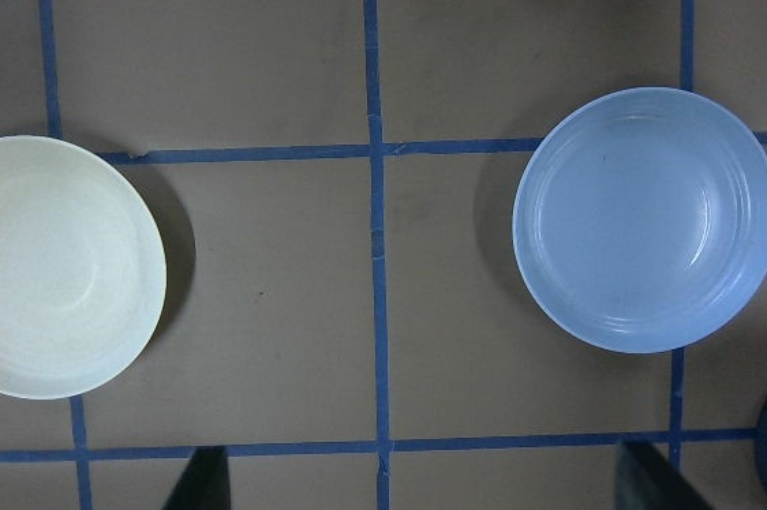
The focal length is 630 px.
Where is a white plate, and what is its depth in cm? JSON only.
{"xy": [42, 265], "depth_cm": 49.7}
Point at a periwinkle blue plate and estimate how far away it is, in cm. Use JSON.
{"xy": [644, 220], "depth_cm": 49.4}
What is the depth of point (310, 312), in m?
0.51
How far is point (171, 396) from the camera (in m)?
0.52
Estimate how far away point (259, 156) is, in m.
0.49
